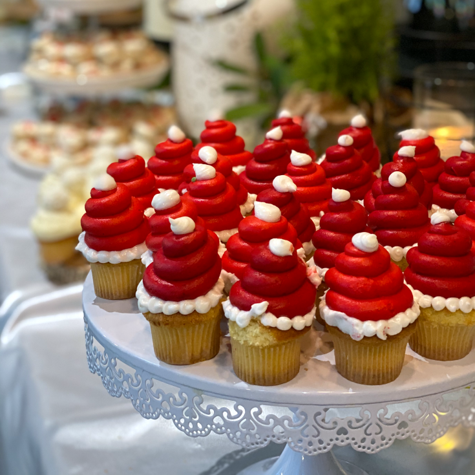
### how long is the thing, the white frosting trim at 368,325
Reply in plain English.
I'd guess 6.8 cm.

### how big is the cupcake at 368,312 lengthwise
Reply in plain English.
Estimated 11.2 cm.

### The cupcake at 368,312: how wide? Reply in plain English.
Close to 7.2 cm.

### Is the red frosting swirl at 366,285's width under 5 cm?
no

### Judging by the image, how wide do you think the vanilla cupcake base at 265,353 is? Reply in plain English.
5.2 cm, roughly.

